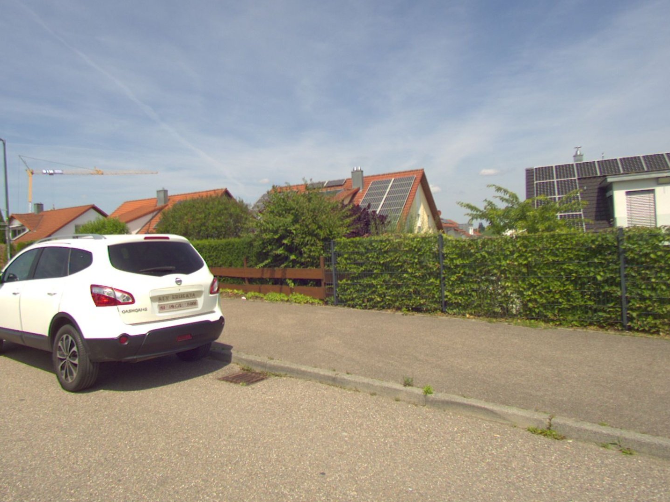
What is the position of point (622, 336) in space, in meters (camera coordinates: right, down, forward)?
(3.56, 1.04, 6.29)

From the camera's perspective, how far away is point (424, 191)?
33556 millimetres

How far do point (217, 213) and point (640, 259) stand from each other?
10.4m

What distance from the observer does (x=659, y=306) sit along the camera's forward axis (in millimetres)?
6566

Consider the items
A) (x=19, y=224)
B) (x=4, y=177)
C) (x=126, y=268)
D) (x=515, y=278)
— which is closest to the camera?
(x=126, y=268)

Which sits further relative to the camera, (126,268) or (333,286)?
(333,286)

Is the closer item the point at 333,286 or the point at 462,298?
the point at 462,298

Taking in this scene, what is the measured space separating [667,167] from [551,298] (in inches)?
894

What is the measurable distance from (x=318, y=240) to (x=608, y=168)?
22703 mm

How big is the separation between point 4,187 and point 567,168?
28631 mm

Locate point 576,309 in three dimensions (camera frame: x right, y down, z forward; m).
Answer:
(3.48, 0.82, 7.22)

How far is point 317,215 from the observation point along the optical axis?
9951mm

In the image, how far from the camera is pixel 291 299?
391 inches

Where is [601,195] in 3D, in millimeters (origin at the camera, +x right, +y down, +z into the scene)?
(13264, -2741, 25008)

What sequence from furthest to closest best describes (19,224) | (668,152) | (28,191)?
(28,191) > (19,224) > (668,152)

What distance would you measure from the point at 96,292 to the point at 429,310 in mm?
5656

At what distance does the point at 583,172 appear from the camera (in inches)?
1059

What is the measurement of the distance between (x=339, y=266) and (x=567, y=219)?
803 centimetres

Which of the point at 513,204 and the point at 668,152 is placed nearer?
the point at 513,204

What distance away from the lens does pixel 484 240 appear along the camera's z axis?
780 centimetres

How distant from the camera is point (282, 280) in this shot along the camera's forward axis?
10.4m

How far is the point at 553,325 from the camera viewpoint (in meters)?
7.15

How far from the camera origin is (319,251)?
978 cm
